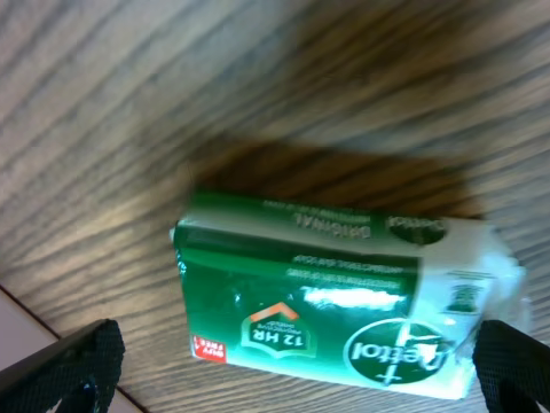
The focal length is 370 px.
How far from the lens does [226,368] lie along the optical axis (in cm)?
16.0

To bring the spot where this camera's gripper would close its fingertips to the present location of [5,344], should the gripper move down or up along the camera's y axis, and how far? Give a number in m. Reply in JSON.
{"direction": "down", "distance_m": 0.018}

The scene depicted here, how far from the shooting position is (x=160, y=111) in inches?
4.26

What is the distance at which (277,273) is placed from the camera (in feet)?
0.307

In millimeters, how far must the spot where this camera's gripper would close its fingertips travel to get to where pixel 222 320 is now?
22

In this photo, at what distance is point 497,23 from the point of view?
8.5cm

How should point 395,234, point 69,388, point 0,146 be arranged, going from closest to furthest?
point 69,388 < point 395,234 < point 0,146

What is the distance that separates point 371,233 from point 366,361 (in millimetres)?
35

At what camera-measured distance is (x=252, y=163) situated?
11.2 centimetres

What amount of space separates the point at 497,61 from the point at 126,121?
0.102 meters

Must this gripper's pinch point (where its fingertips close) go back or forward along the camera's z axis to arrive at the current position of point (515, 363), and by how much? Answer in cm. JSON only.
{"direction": "back", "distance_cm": 2.0}

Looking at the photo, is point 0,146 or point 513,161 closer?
point 513,161

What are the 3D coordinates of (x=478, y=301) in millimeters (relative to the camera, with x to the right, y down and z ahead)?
(50, 23, 88)

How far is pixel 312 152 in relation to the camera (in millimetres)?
107

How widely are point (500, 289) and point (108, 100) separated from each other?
4.62 inches

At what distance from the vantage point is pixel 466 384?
0.330 ft

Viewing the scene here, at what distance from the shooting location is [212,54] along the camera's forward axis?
3.87 inches

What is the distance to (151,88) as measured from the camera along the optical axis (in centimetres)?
10.5

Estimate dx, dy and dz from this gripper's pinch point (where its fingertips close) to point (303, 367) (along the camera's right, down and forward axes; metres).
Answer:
(0.003, 0.011, 0.011)

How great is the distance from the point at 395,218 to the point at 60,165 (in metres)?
0.107

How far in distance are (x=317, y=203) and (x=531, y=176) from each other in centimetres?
6.1

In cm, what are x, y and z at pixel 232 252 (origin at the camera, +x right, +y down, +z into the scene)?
(-1.1, 1.2, 9.6)

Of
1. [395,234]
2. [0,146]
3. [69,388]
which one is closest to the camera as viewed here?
[69,388]

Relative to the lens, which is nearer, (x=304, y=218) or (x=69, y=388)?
(x=69, y=388)

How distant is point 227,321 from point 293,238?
0.101 ft

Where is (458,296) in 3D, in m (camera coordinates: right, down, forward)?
(0.045, 0.022, 0.088)

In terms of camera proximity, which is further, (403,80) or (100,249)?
(100,249)
